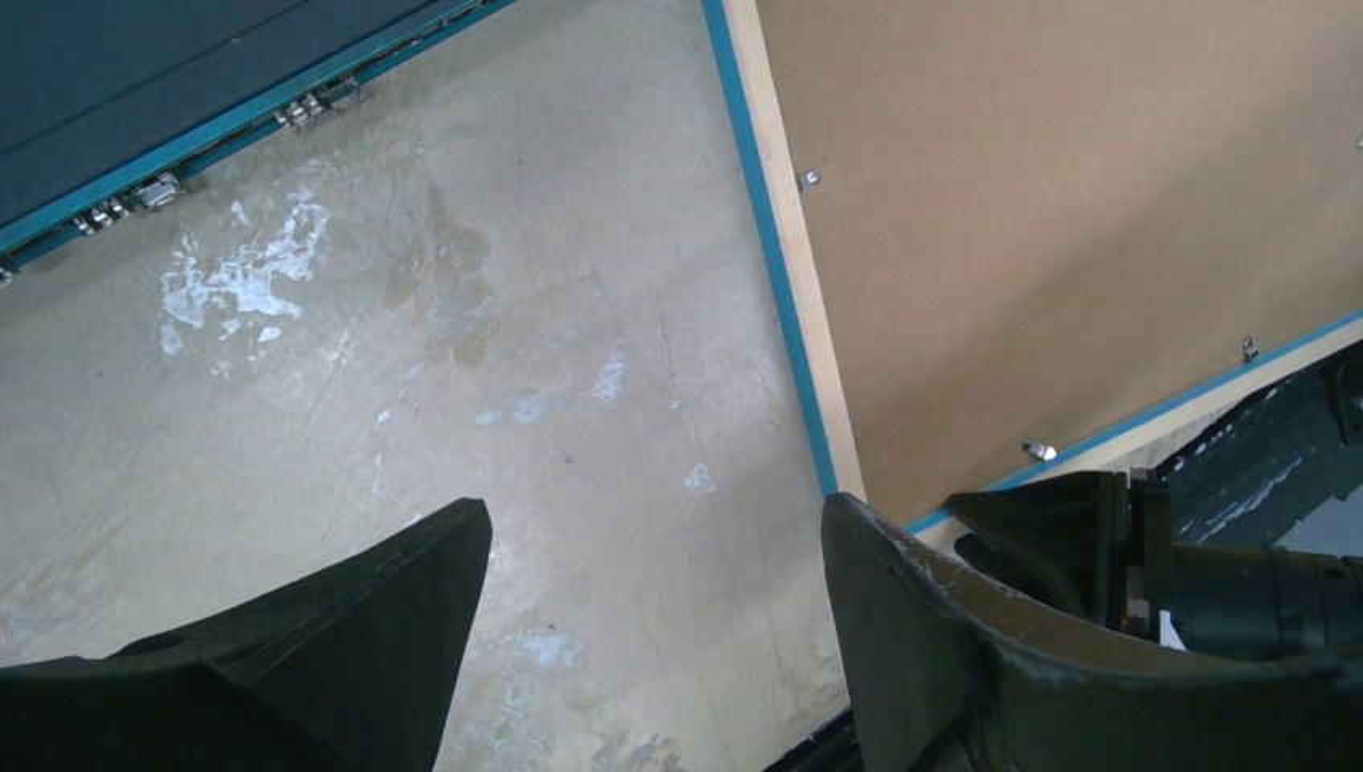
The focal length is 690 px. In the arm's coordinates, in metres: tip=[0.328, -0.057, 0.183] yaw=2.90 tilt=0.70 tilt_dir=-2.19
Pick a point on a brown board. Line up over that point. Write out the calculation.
Brown board: pixel (1080, 205)
Going straight down, the gripper lands at: (558, 381)
Offset right in the picture ≈ 0.287 m
Offset up in the picture ≈ 0.086 m
Picture right, in the arm's axes = (cos(yaw), sin(yaw)) = (cos(2.90), sin(2.90)) = (-0.971, 0.239)
Picture up, in the arm's axes = (-sin(yaw), cos(yaw)) = (-0.239, -0.971)
Move = offset right · picture right + offset up · picture up = 0.287 · (-0.971, 0.239) + 0.086 · (-0.239, -0.971) = (-0.299, -0.015) m
Target = tip + move = (0.328, -0.057) + (-0.299, -0.015) = (0.029, -0.072) m
Length of the move = √((-0.299)² + (-0.015)²) = 0.299 m
Lined up before moving (within 0.02 m)? 0.299 ≥ 0.02, so no
